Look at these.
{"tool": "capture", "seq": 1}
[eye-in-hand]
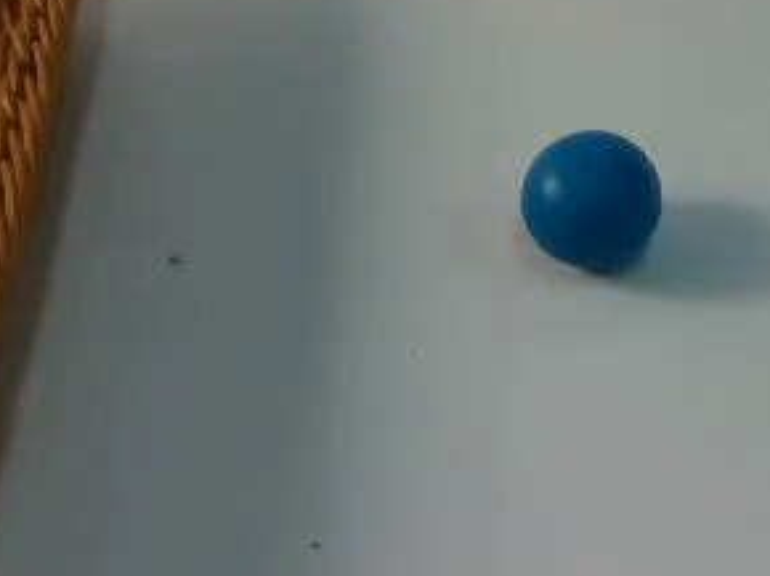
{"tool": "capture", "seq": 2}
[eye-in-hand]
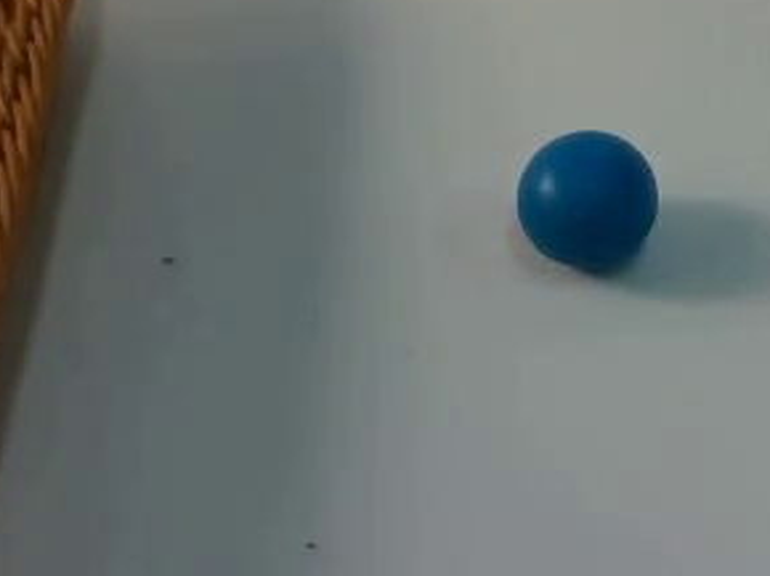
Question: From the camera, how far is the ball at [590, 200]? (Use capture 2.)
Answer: about 0.490 m

